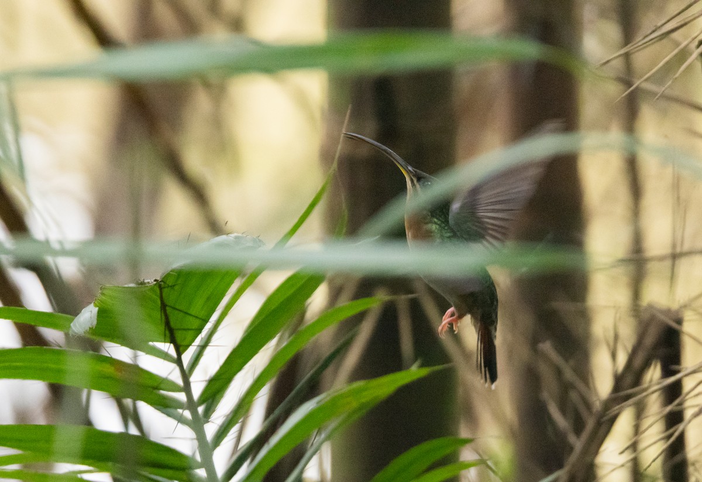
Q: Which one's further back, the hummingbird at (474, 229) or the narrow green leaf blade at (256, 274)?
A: The hummingbird.
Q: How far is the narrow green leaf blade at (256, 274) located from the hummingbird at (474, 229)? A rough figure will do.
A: Approx. 0.15 m.
